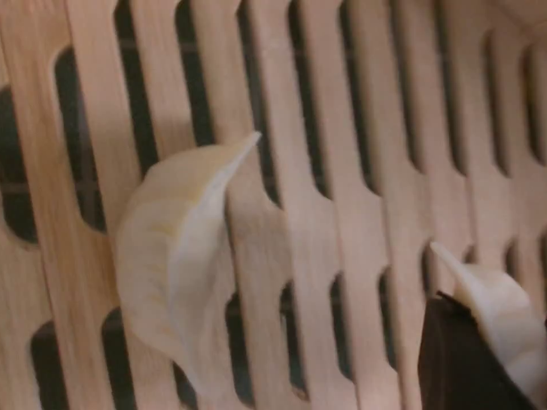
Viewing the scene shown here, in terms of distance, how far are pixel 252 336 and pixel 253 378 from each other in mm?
12

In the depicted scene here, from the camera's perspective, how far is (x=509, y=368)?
95 mm

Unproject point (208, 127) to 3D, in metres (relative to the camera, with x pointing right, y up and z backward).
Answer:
(-0.018, 0.021, -0.143)

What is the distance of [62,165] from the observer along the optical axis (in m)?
0.126

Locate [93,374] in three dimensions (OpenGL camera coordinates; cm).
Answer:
(-4.5, -4.2, -13.1)

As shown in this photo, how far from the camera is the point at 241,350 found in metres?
0.144

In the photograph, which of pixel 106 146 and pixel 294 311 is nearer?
pixel 106 146

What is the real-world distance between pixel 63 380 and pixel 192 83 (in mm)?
83

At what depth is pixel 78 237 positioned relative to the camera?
0.128m

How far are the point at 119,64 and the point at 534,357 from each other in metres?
0.116

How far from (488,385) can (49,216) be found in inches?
4.01

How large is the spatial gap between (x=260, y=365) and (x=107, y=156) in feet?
0.230

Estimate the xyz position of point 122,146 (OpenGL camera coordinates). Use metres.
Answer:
(-0.037, 0.015, -0.130)

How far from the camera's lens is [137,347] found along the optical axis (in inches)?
5.21

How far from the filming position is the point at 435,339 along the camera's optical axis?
0.335 ft

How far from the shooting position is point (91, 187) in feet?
0.423

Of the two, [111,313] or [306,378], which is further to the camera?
[306,378]

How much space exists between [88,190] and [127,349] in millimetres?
41

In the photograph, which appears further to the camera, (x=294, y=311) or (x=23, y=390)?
(x=294, y=311)

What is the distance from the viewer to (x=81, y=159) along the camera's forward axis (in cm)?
12.9

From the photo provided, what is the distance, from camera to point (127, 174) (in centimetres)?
13.0
